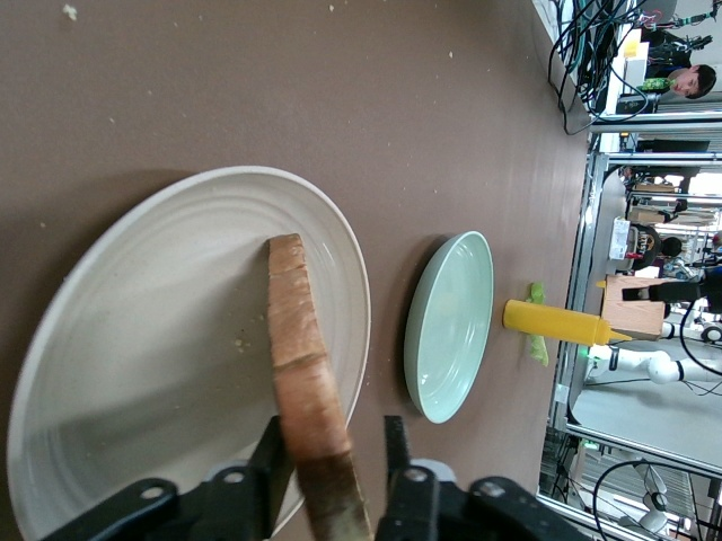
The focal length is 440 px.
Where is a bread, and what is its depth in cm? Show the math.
Position in the image: (310, 395)
Opposite edges: (277, 400), (336, 385)
Apparent span = √((336 - 277)² + (400 - 385)²) = 61 px
True span ≈ 2.1 cm
Distance from the camera = focal length · true span / apparent span = 440 · 2.1 / 61 = 15.1 cm
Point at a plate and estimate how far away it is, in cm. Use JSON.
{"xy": [147, 338], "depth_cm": 18.5}
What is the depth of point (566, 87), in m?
0.87
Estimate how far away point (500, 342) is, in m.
0.72
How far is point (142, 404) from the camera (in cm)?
18.7
